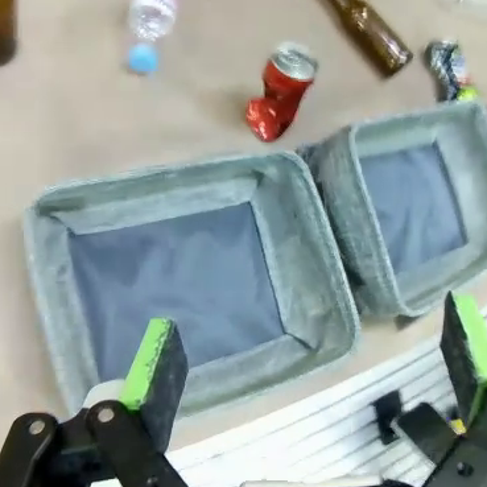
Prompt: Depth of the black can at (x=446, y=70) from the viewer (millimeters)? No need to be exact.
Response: 703 millimetres

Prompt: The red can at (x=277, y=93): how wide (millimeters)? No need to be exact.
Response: 44 millimetres

